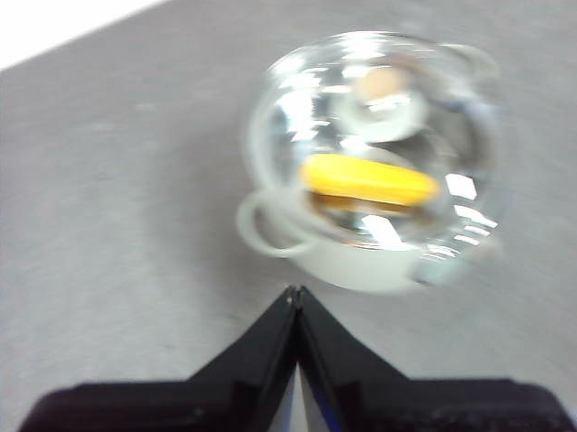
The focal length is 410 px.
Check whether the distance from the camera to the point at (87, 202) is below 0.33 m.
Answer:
No
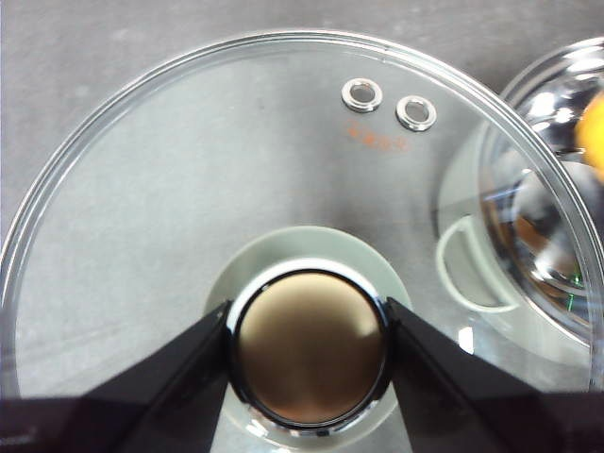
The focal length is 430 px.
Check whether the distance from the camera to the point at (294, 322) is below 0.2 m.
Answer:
Yes
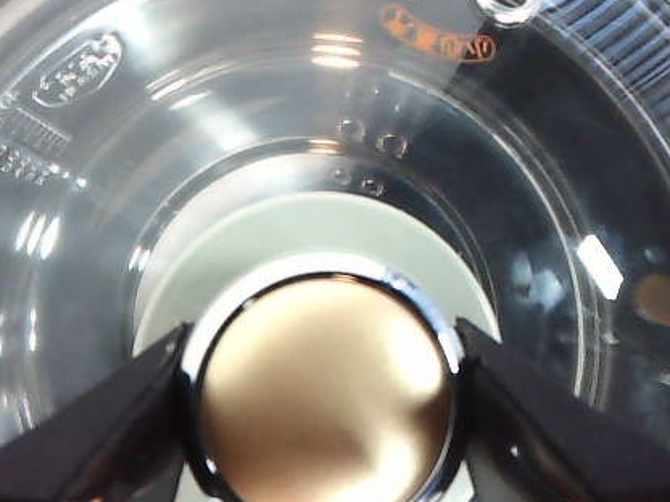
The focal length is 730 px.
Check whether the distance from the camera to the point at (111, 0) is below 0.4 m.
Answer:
Yes
